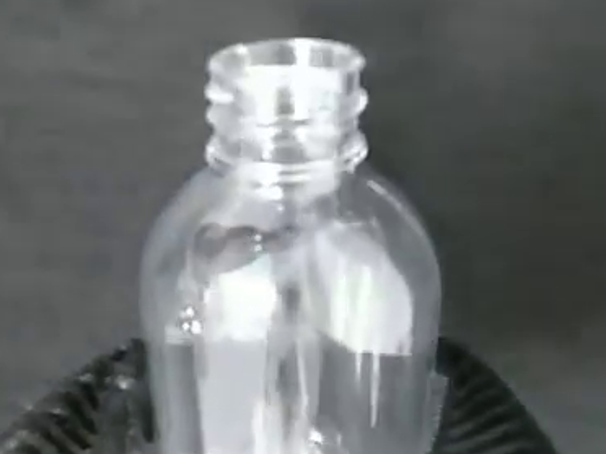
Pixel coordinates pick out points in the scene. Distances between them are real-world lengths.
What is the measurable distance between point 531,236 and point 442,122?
0.087 feet

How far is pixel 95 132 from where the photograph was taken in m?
0.117

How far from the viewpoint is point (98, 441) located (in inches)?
4.03

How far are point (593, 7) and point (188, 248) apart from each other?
0.225 feet

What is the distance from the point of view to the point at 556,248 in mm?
130

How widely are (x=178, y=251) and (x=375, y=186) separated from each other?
33 millimetres

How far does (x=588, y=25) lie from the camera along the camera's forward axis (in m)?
0.114

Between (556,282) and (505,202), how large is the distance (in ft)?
0.062

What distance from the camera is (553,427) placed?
5.84 inches

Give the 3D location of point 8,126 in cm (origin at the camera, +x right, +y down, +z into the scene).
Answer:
(-4.7, -1.6, 11.6)

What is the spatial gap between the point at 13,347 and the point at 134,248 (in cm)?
3.3

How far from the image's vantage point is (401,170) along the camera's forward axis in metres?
0.121

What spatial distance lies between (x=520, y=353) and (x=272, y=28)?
0.075 m

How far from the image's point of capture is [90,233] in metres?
0.125

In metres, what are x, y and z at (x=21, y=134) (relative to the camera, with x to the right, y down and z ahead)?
(-0.045, -0.015, 0.117)

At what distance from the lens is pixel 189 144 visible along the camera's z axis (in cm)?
11.8

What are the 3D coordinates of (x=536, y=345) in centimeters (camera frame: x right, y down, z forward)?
(4.2, 2.2, 13.9)

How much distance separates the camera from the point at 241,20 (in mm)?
110
